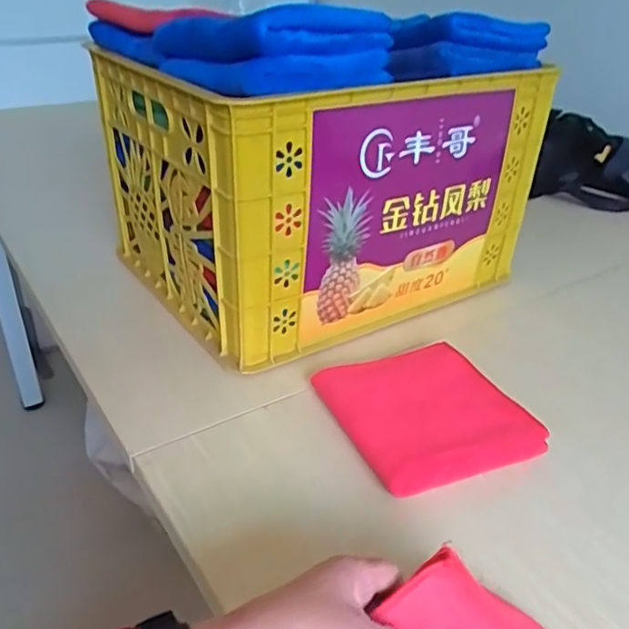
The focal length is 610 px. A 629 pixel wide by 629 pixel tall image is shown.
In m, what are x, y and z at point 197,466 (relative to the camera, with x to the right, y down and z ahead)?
(-0.108, 0.140, 0.561)

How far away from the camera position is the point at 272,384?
664 millimetres

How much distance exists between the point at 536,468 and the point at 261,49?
0.457 metres

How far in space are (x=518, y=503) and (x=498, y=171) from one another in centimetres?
44.4

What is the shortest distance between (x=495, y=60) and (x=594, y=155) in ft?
2.709

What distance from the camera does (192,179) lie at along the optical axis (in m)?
0.647

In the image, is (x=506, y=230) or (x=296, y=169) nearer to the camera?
(x=296, y=169)

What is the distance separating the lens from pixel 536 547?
0.485 meters

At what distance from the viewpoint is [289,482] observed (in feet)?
1.797

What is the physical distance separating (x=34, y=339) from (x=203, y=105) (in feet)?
6.072

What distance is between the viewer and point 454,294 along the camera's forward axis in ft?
2.828

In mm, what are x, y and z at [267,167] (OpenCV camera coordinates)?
(-45, -139, 577)

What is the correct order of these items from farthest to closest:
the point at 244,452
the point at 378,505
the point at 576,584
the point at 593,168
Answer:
the point at 593,168, the point at 244,452, the point at 378,505, the point at 576,584

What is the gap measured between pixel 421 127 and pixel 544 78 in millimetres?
220

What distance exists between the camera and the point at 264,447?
58.6 cm

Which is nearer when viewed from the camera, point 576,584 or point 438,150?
point 576,584

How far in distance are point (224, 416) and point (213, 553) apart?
0.173 m

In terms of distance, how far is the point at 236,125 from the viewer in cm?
55.0

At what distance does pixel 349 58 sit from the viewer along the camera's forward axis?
61.8 centimetres

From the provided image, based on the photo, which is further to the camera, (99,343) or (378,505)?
(99,343)

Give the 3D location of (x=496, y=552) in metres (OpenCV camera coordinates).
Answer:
(0.143, 0.188, 0.481)

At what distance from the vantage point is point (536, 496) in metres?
0.532

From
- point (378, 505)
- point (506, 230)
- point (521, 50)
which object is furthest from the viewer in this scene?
point (506, 230)
